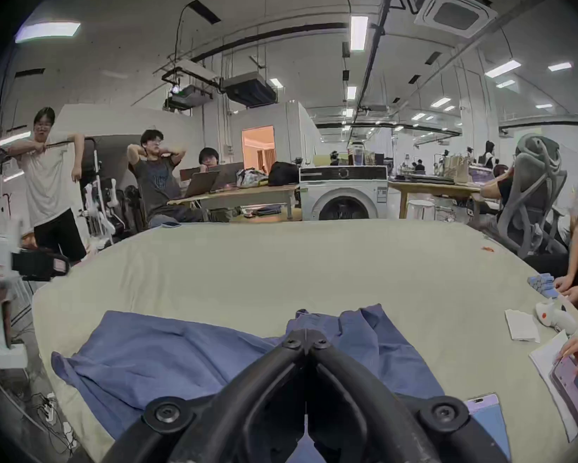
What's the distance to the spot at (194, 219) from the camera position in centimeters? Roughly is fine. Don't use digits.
One hundred seventy centimetres
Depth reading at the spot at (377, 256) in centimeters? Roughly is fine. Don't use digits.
Fifty-six centimetres
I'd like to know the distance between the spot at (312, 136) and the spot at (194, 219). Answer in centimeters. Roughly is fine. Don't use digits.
Six hundred seventy-nine centimetres
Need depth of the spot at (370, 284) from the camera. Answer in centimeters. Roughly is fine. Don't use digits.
Forty-two centimetres
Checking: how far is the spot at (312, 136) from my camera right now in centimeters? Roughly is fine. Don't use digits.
Seven hundred twenty-one centimetres
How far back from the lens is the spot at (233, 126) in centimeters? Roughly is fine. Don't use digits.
Five hundred ninety-two centimetres
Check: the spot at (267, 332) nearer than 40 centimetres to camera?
Yes
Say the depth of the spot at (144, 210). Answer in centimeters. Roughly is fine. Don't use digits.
One hundred fifty-four centimetres
